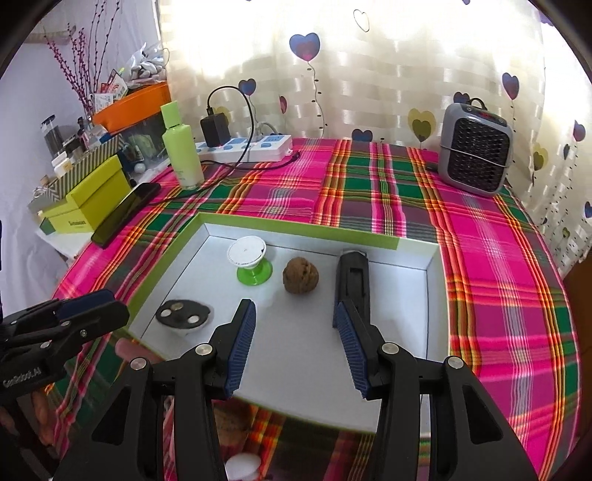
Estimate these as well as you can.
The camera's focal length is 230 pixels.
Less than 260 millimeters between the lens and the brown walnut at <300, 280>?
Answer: Yes
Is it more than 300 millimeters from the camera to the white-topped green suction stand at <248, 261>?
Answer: No
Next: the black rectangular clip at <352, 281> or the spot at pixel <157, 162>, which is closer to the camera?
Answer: That's the black rectangular clip at <352, 281>.
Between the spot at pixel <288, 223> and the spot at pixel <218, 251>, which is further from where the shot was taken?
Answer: The more distant is the spot at pixel <218, 251>.
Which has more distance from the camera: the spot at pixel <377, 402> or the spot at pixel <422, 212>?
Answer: The spot at pixel <422, 212>, by depth.
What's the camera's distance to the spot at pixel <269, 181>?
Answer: I'd estimate 325 millimeters.
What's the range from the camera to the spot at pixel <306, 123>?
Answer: It's roughly 448 millimeters from the lens.
